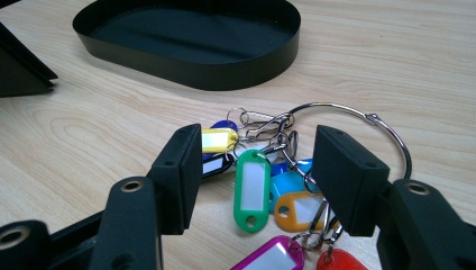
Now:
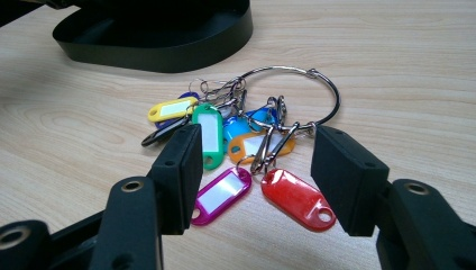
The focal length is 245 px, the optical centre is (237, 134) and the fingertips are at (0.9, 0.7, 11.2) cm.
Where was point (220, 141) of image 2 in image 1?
[266, 197]
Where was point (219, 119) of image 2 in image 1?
[267, 170]
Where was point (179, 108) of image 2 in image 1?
[214, 141]
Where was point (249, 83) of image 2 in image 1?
[297, 120]
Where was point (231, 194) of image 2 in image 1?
out of view
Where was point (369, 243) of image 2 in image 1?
out of view
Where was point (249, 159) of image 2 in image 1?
[302, 227]
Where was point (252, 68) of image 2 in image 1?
[299, 99]
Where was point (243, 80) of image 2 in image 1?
[291, 116]
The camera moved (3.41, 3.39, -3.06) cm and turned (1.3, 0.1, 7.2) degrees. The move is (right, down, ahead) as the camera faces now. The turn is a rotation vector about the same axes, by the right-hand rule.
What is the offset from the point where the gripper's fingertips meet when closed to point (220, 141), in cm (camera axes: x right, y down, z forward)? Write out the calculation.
Same point in image 1: (266, 197)
Lens distortion: small
Without the rotation = (266, 197) rotated by (-1.3, -0.1, -7.2) degrees = (274, 199)
Parallax in y = 199 − 141 = 58 px
Pixels from centre = 199 − 134 = 65 px
Depth = (focal length × move down − pixels from centre × move ahead) / parallax = (245 × 3.39 − 65 × (-3.06)) / 58 = (830.55 − (-198.9)) / 58 = 1029.45 / 58 = 17.7 cm
Right of the camera = (x − centre x) × depth / focal length = (220 − 237) × 17.7 / 245 = -1.2 cm
Down from the camera = (y − centre y) × depth / focal length = (141 − 134) × 17.7 / 245 = 0.5 cm
Offset = (right, down, depth) − fingertips = (-1.2, 0.5, 17.7) − (0.9, 0.7, 11.2) = (-2.1, -0.2, 6.5) cm
Between the fingers? no
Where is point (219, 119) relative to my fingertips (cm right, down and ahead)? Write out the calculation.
Same point in image 1: (267, 170)
Lens distortion: small
Without the rotation = (267, 170) rotated by (-1.3, -0.1, -7.2) degrees = (271, 172)
Parallax in y = 172 − 119 = 53 px
Pixels from centre = 172 − 134 = 38 px
Depth = (focal length × move down − pixels from centre × move ahead) / parallax = (245 × 3.39 − 38 × (-3.06)) / 53 = (830.55 − (-116.28)) / 53 = 946.83 / 53 = 17.9 cm
Right of the camera = (x − centre x) × depth / focal length = (219 − 237) × 17.9 / 245 = -1.3 cm
Down from the camera = (y − centre y) × depth / focal length = (119 − 134) × 17.9 / 245 = -1.1 cm
Offset = (right, down, depth) − fingertips = (-1.3, -1.1, 17.9) − (0.9, 0.7, 11.2) = (-2.2, -1.8, 6.7) cm
Between the fingers? no
